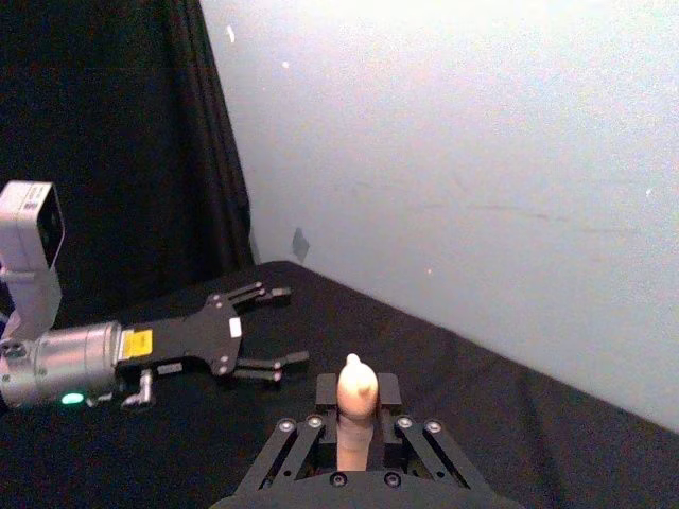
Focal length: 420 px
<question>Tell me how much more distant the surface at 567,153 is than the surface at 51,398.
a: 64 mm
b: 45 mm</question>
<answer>a</answer>
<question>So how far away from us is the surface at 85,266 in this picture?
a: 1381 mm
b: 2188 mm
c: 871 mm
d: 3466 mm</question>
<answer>c</answer>
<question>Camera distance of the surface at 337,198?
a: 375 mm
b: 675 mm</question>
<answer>b</answer>
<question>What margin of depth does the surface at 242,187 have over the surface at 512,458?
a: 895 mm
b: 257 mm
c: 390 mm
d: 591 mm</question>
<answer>d</answer>
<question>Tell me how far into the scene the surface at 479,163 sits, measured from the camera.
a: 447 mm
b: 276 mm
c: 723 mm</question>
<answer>a</answer>
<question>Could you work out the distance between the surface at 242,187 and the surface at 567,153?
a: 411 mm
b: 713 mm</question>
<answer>b</answer>
